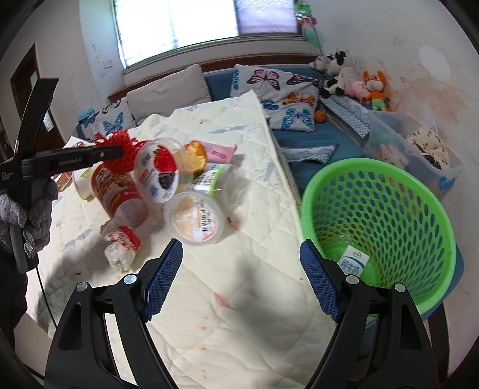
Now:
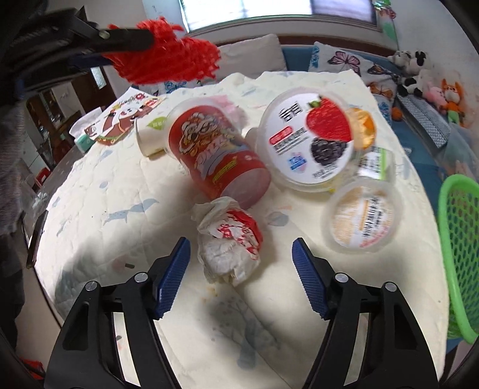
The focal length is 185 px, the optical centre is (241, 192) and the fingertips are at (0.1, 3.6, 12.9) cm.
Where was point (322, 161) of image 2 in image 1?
[165, 187]
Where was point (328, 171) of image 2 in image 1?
[169, 192]
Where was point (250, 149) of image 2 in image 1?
[131, 187]
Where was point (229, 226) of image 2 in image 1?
[113, 233]
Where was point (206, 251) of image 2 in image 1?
[105, 249]
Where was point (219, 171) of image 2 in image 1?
[112, 204]
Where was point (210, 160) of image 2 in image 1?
[108, 198]
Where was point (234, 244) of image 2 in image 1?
[117, 243]
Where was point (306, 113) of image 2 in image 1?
[153, 158]
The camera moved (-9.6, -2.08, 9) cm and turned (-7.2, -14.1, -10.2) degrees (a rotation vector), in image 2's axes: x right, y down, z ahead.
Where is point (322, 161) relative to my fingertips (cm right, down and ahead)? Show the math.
Same point in image 1: (165, 187)
Lens distortion: too large to triangulate
Estimated depth ≈ 13.2 cm
Right of the camera ≈ 6.3 cm
Down from the camera ≈ -2.4 cm
Offset = (right, down, depth) - fingertips = (6.3, -2.4, 13.2) - (0.1, 3.6, 12.9) = (6.2, -6.0, 0.3) cm
If I closed now, would that point be between the fingertips? no
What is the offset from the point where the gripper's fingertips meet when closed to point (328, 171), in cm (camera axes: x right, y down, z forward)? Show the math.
Same point in image 1: (169, 192)
Lens distortion: too large to triangulate
Estimated depth ≈ 13.0 cm
Right of the camera ≈ 6.7 cm
Down from the camera ≈ -1.7 cm
Offset = (right, down, depth) - fingertips = (6.7, -1.7, 13.0) - (0.1, 3.6, 12.9) = (6.6, -5.3, 0.1) cm
If I closed now, would that point be between the fingertips? no
